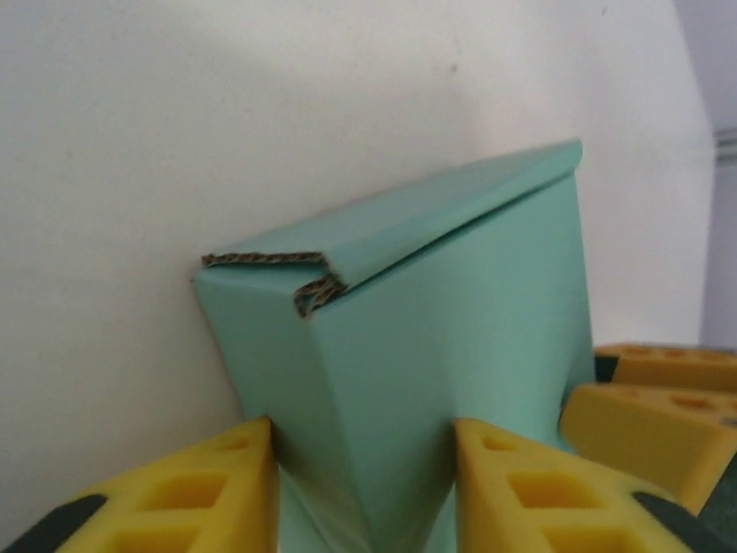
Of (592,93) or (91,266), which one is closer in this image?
(91,266)

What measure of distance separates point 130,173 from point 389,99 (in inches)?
3.09

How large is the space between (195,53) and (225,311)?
5.3 cm

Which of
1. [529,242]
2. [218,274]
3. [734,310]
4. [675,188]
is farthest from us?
[734,310]

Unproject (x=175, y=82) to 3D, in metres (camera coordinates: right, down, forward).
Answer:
(-0.037, -0.038, 0.089)

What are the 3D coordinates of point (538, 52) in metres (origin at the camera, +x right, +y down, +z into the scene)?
(0.078, -0.100, 0.201)

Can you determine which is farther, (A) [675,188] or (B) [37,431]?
(A) [675,188]

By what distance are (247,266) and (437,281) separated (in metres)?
0.036

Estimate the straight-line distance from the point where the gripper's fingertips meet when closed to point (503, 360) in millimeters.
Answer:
35

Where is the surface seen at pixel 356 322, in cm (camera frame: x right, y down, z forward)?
(-0.1, 0.7, 7.1)

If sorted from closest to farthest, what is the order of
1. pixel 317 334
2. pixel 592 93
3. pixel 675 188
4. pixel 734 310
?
pixel 317 334, pixel 592 93, pixel 675 188, pixel 734 310

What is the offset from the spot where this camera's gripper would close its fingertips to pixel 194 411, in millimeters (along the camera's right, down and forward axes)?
(-37, -6, 1)

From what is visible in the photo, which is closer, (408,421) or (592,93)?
(408,421)

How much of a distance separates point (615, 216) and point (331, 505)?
275 mm

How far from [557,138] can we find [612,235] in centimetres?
9.7

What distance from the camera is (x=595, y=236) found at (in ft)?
0.857

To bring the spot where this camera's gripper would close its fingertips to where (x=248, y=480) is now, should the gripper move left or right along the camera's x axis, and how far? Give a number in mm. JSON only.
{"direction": "left", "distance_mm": 19}

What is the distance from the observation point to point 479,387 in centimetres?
9.7

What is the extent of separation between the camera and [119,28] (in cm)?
8.1

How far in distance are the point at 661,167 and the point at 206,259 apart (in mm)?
400

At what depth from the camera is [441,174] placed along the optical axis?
140mm

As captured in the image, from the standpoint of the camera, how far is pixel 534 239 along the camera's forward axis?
0.109m

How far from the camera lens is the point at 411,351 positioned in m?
0.081

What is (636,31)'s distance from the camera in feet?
1.004

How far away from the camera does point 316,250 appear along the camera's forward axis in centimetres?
7.3

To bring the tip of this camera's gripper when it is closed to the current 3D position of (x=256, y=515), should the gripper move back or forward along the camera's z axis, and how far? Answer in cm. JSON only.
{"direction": "back", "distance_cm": 2.2}

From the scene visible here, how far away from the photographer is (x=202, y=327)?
0.310 ft
